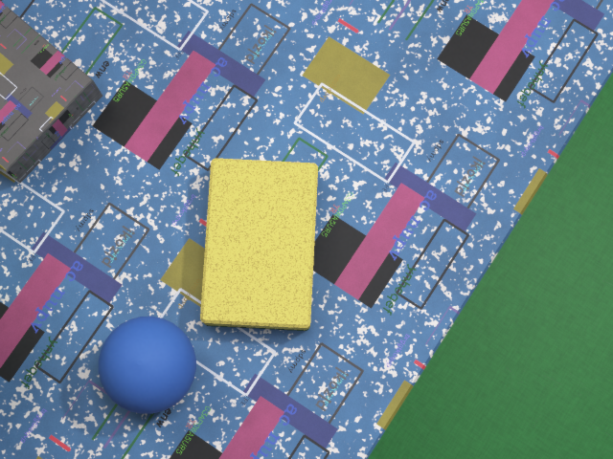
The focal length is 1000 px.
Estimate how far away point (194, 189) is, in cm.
70.6
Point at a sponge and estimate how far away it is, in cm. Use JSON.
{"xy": [260, 245], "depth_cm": 67.1}
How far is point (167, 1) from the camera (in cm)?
73.1
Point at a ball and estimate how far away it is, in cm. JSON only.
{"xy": [147, 364], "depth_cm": 62.2}
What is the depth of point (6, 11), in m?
0.691
